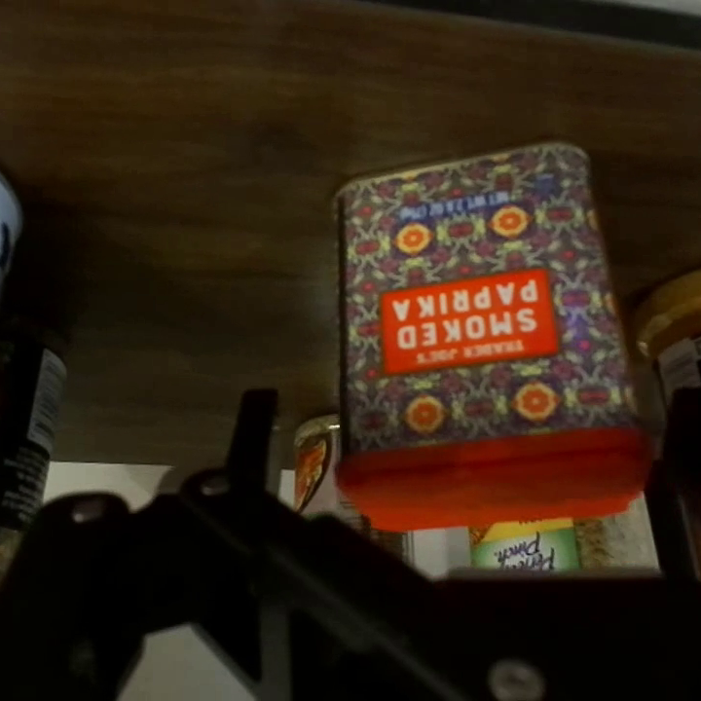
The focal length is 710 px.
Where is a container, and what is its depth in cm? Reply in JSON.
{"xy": [493, 436], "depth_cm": 13.9}
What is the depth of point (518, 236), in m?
0.156
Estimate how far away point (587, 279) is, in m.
0.147
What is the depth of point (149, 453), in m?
0.372
